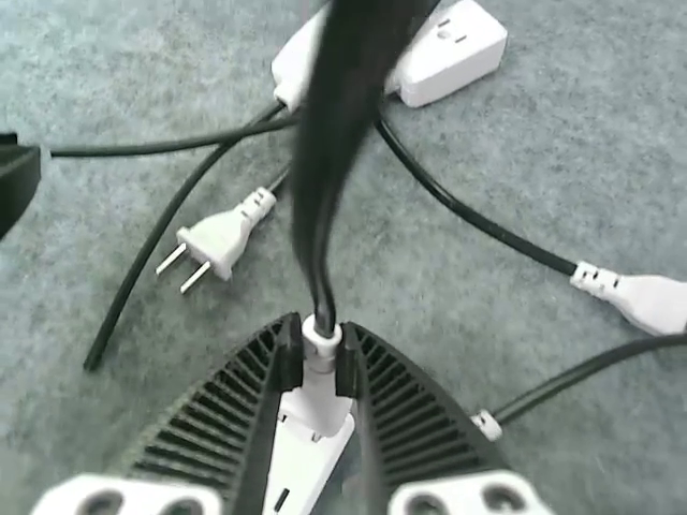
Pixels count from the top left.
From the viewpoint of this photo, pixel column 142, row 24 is 0.279 metres away.
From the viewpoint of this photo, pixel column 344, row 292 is 0.207 metres away.
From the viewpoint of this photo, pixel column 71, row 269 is 0.222 metres away.
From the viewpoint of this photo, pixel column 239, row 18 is 0.280 metres away.
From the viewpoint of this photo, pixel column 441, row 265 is 0.209 metres away.
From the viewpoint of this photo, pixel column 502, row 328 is 0.197 metres away.
